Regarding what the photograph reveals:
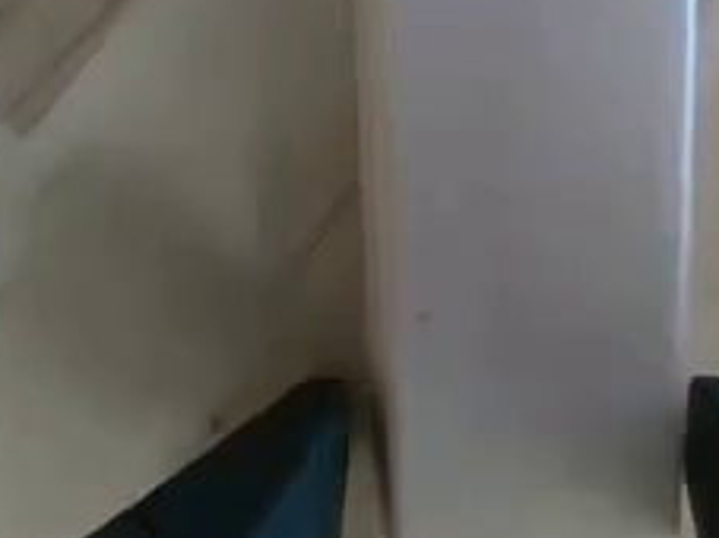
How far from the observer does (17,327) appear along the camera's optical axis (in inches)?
3.70

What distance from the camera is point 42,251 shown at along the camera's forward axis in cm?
9.2

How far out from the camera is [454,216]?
0.089m

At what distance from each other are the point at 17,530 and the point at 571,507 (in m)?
0.052

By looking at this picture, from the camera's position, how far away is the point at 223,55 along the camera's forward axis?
0.090 m

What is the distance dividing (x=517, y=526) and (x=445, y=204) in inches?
1.29

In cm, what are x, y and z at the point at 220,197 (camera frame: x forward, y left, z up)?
(9.3, 1.2, 0.6)

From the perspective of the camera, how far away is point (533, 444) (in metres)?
0.096

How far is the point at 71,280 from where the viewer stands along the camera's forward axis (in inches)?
3.68

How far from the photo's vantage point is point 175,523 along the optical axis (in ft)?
0.242

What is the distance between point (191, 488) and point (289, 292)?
0.023 meters

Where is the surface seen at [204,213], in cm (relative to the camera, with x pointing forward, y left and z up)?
(9.3, 1.4, 0.5)

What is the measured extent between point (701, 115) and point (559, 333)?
2.4cm

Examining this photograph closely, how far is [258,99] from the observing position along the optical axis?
0.299 feet

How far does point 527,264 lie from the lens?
91 mm

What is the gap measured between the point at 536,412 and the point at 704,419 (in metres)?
0.016

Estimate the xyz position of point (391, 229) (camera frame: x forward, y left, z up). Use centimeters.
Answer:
(9.0, -0.3, 0.3)

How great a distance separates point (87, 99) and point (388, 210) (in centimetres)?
2.8
